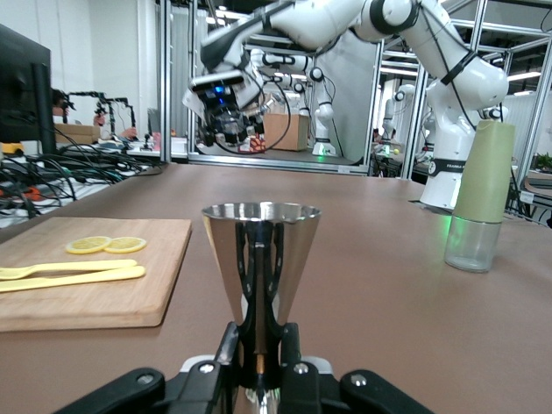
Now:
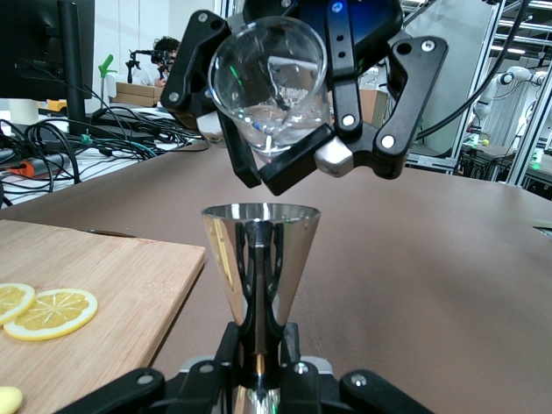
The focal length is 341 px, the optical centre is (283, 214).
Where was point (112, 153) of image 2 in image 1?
[86, 180]
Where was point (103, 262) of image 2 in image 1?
[134, 229]
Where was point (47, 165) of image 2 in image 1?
[51, 188]
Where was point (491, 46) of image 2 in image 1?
[381, 74]
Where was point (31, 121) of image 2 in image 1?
out of view
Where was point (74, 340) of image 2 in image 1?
[143, 252]
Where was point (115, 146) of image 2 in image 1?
[87, 175]
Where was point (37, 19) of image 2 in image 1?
[13, 78]
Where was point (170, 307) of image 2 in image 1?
[184, 240]
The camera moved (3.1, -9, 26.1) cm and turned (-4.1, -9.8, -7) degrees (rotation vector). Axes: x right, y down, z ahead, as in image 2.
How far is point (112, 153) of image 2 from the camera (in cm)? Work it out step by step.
Match in image 1: (86, 180)
Lens distortion: small
Corrected for the turn = (86, 180) rotated by (4.1, 9.8, 7) degrees = (162, 140)
Shift in x = 162 - 112 = 50 px
Pixels from centre = 162 - 283 = -121 px
Depth = (focal length × move right - pixels from centre × move ahead) / shift = (341 × 3.1 - (-121) × 26.1) / 50 = (1057.1 - (-3158.1)) / 50 = 4215.2 / 50 = 84.3 cm
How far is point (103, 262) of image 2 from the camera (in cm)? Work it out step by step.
Match in image 1: (134, 229)
Lens distortion: small
Corrected for the turn = (134, 229) rotated by (4.1, 9.8, 7) degrees = (200, 191)
Shift in x = 200 - 103 = 97 px
Pixels from centre = 200 - 283 = -83 px
Depth = (focal length × move right - pixels from centre × move ahead) / shift = (341 × 3.1 - (-83) × 26.1) / 97 = (1057.1 - (-2166.3)) / 97 = 3223.4 / 97 = 33.2 cm
